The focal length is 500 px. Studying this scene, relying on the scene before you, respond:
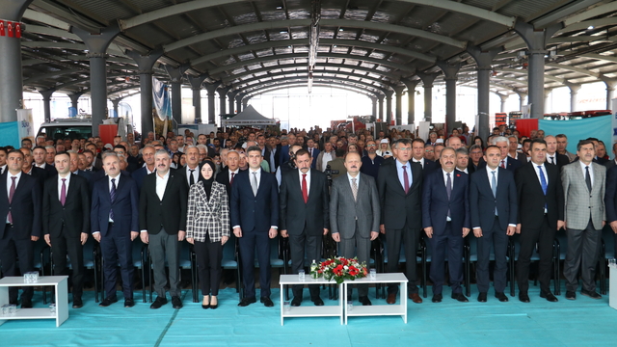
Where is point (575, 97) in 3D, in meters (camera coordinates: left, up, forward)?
(-20.86, 5.92, 39.25)

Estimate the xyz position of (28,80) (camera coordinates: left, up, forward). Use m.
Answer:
(16.37, 5.44, 29.31)

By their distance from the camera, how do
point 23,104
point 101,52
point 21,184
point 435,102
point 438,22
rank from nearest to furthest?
point 21,184 < point 23,104 < point 101,52 < point 438,22 < point 435,102

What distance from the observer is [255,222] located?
5531 mm

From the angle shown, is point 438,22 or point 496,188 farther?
point 438,22

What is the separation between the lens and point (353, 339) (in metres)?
4.71

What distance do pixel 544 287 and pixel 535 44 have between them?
34.8 ft

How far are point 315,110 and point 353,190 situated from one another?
145 ft

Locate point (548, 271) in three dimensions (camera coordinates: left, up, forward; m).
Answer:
(-2.74, -1.12, 5.74)

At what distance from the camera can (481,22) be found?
52.8 feet

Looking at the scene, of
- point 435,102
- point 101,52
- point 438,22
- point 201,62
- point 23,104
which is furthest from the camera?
point 435,102

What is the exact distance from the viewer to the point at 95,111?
14594 mm

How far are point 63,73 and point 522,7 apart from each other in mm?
25109

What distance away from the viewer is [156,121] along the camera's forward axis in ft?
49.9

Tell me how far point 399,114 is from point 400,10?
20053 millimetres

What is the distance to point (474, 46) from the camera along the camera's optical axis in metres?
18.6

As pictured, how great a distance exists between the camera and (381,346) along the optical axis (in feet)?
15.0

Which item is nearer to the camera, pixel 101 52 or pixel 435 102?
pixel 101 52

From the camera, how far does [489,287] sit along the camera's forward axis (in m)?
5.97

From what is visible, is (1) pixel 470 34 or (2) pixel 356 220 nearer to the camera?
(2) pixel 356 220

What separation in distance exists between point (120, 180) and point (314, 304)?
2580 millimetres

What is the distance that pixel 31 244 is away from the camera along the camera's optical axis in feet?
18.4

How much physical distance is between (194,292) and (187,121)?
67.2 feet
